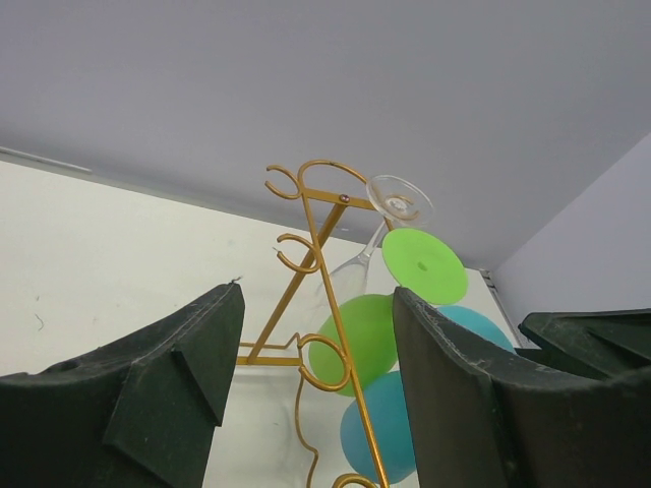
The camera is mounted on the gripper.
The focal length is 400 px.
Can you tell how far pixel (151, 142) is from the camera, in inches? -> 26.6 in
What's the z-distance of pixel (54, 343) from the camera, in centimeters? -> 47.3 cm
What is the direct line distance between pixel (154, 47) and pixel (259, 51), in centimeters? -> 15.0 cm
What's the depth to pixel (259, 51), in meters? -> 0.588 m
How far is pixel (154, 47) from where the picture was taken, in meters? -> 0.565 m
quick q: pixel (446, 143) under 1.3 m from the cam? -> yes
